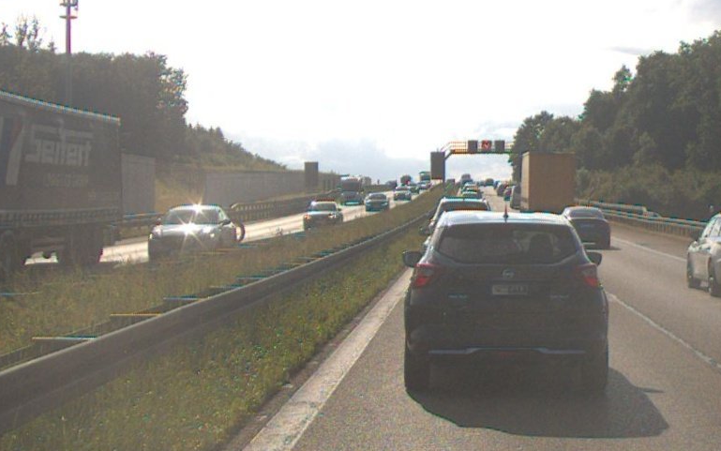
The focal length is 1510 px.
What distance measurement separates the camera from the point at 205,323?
1198cm

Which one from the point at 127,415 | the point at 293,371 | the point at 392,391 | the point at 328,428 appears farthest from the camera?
the point at 293,371

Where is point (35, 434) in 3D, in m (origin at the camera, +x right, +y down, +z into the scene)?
(-1.64, 1.01, 7.93)

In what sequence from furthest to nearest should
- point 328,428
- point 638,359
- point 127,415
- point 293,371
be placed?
point 638,359, point 293,371, point 328,428, point 127,415

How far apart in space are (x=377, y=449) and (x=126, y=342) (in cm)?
171

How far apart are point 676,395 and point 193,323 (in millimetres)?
4012

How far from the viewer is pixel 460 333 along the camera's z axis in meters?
12.2

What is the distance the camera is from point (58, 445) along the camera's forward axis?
8.09 m

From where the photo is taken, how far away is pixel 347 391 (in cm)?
1274

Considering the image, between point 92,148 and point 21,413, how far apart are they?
35.9 meters

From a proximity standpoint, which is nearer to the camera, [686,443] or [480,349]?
[686,443]

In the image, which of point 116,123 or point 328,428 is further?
point 116,123

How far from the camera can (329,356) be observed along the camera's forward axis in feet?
51.9

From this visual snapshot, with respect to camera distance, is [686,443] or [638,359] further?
[638,359]

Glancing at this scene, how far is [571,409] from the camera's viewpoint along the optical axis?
1167cm

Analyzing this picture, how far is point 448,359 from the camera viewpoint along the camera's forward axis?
1228cm

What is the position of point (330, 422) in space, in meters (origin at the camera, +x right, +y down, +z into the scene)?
(-0.21, 1.36, 11.06)

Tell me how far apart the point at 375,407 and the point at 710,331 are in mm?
8100

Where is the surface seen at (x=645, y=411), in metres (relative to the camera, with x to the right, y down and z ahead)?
(2.18, 1.36, 11.47)

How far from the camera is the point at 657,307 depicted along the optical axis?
23.4m

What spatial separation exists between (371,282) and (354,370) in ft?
40.7

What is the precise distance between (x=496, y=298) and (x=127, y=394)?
415 centimetres

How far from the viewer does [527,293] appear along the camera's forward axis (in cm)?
1223
